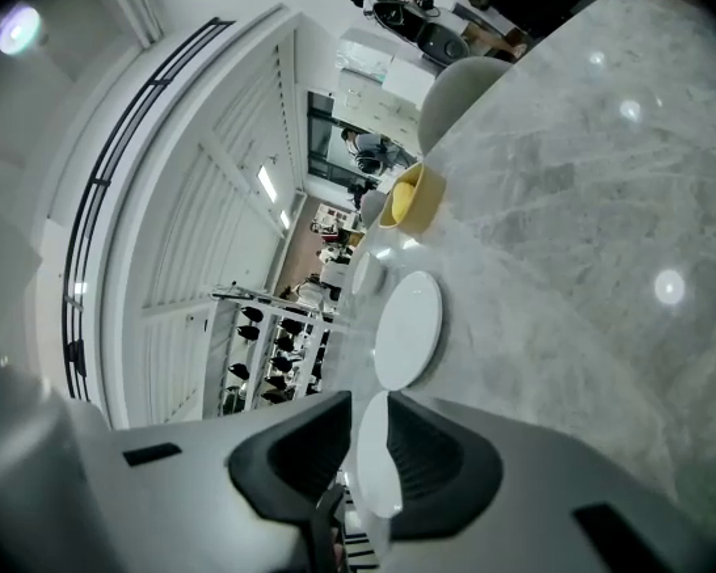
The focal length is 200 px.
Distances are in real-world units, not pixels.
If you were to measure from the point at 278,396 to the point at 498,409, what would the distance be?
2.397 meters

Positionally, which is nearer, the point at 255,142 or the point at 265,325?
the point at 265,325

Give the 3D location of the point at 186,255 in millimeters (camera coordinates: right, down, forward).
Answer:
(-2194, -422, 2093)

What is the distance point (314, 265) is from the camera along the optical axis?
190.40 inches

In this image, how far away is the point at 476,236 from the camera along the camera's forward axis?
180mm

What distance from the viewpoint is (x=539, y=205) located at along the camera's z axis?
0.370ft

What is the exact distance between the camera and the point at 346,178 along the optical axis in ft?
15.768

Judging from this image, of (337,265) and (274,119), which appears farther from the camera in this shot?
(274,119)

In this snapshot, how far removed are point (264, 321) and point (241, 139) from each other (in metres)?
2.732

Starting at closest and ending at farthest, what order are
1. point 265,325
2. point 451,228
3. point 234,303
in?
point 451,228 < point 265,325 < point 234,303

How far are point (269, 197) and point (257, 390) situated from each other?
129.09 inches

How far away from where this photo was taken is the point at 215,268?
290.2 centimetres

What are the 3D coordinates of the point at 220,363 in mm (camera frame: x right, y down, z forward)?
(-1381, 760, 1684)

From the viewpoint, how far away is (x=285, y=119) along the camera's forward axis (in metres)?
3.175

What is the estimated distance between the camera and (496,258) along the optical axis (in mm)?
148

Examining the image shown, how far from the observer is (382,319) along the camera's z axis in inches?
12.54

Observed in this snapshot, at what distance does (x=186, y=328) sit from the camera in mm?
2419

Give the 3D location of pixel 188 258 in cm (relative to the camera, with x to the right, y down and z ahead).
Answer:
(-221.8, -37.8, 214.3)

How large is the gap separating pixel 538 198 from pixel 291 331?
81.83 inches

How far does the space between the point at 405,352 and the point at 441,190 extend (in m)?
0.238

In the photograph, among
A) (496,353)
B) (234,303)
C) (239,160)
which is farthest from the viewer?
(239,160)

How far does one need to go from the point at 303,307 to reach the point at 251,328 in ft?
2.008
